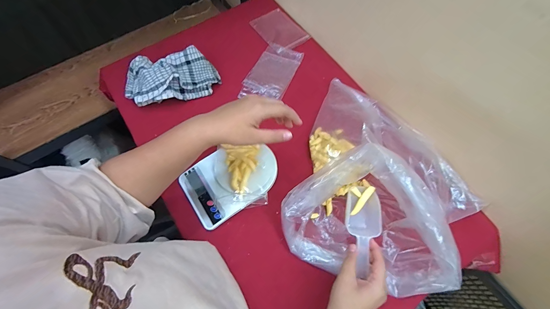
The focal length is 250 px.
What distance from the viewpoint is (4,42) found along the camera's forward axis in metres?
0.927

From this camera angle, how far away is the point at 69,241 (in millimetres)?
211

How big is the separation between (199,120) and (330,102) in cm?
30.3

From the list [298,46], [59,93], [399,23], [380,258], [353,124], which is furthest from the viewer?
[59,93]

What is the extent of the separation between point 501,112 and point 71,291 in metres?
0.903

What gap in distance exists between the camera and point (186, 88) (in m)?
0.574

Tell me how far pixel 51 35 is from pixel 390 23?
1.262m

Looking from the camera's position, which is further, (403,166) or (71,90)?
(71,90)

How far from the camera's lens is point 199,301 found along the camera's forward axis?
0.866 feet

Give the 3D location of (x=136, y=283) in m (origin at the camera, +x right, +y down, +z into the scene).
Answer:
(-0.121, 0.113, 0.222)

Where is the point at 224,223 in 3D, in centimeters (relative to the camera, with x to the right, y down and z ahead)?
(-9.6, 13.0, 47.8)

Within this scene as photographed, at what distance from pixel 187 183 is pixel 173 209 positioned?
0.074 m

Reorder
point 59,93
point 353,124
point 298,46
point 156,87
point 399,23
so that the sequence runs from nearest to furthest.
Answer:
point 353,124 → point 156,87 → point 298,46 → point 399,23 → point 59,93

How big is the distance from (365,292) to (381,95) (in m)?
0.660

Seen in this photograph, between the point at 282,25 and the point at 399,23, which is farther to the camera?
the point at 399,23

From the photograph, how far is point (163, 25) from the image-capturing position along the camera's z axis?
983mm

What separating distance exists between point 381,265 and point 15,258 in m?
0.396

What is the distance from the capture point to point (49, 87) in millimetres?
842

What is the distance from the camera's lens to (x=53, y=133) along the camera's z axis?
0.792 meters

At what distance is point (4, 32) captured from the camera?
35.39 inches

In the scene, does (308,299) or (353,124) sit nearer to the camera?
(308,299)

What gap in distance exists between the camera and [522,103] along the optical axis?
62.3 cm

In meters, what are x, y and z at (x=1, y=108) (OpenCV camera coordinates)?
(-0.891, -0.149, 0.826)
